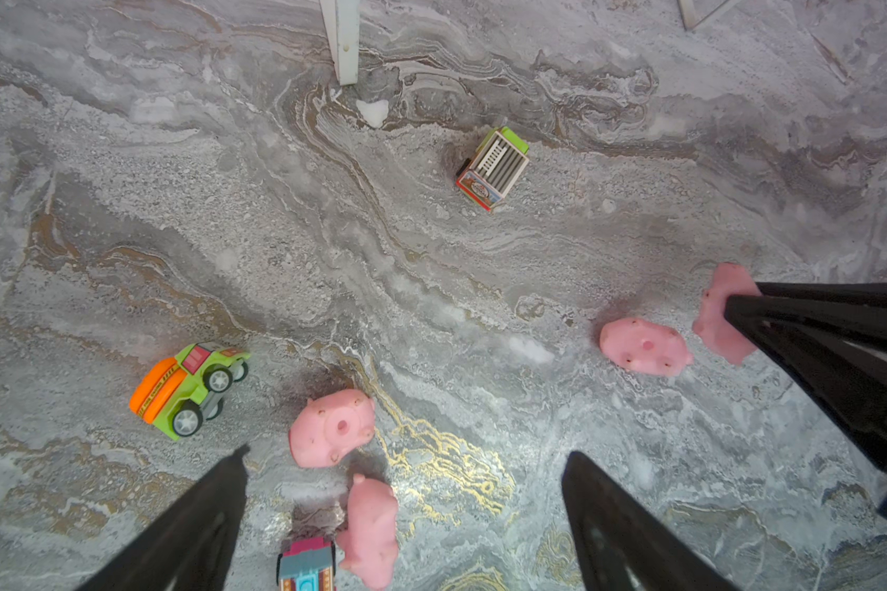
Query: Distance from the jaw tips to the pig at 641,344 along the approach axis, in cm? Roughly is fine.
Result: 11 centimetres
Query: On which side, left or right, of the fingers is the pig at 641,344?
Result: right
